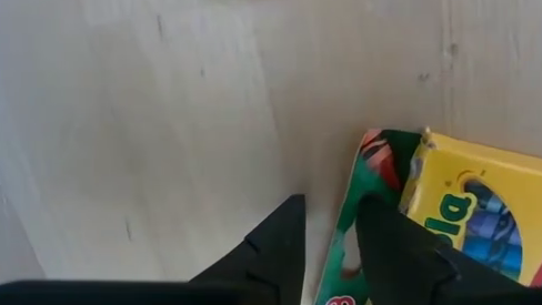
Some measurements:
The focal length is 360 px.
> What's the depth of the box located at 517,235 in this frame?
Estimated at 3.4 inches.
> I want the depth gap: how far behind point 432,46 is point 59,246?
1.6 inches.
> does point 412,50 sit further than 8 inches away from the lens
no
> How far from the camera would you say point 448,232 is?
Roughly 3.5 inches.
